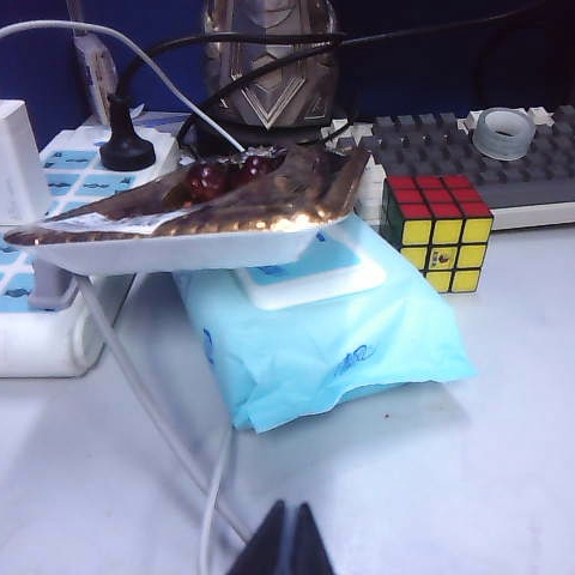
Query: How far forward must the end effector still travel before its fingertips come level with the light-blue tissue pack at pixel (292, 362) (cm)?
Result: 13.0
Query: How far laterally do the gripper fingers have to travel to be aligned with the power strip at pixel (5, 338) (cm)?
Result: left 15.9
Query: Tell me whether the jaws would still fall short of the power strip at pixel (5, 338) once pushed 30 cm along their axis. Yes or no?
Result: No.
